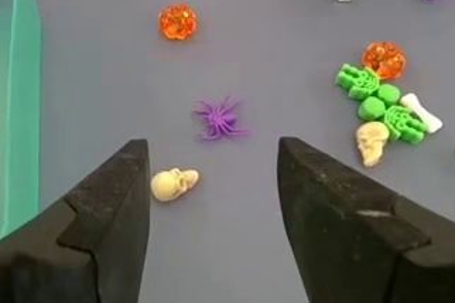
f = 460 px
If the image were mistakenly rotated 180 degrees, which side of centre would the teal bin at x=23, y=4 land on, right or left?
right
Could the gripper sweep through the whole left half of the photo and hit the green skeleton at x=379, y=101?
no
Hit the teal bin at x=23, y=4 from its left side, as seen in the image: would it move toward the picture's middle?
yes
